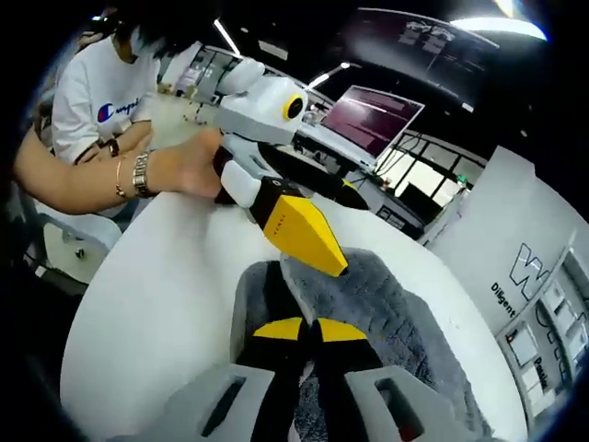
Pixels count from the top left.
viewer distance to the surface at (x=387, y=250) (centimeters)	43.8
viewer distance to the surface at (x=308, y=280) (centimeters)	17.1
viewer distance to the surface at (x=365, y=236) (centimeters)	42.6
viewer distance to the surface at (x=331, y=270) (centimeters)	9.6
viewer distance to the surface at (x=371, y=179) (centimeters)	239.6
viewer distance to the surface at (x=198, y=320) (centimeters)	10.4
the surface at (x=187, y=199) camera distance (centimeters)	19.0
